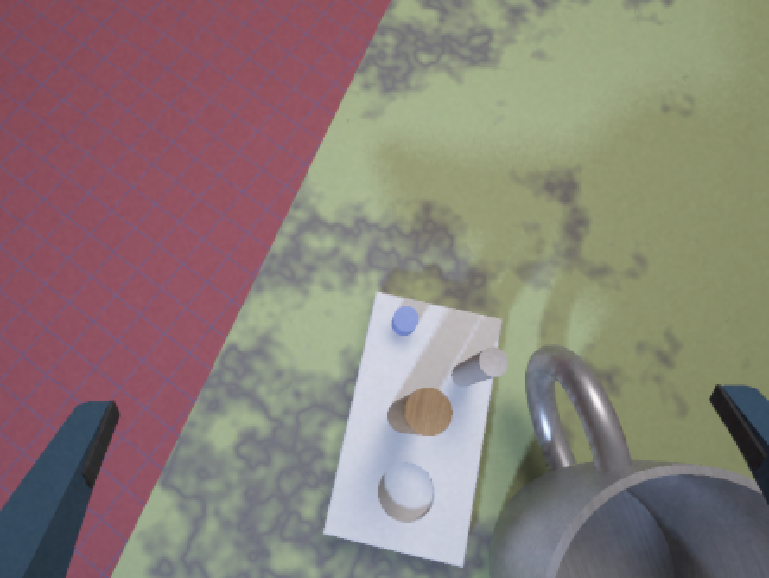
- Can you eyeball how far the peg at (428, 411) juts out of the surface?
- 0.068 m
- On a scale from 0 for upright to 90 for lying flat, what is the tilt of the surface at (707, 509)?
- 4°
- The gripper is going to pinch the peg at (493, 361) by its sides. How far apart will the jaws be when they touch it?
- 0.009 m
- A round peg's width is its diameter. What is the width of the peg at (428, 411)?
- 0.012 m
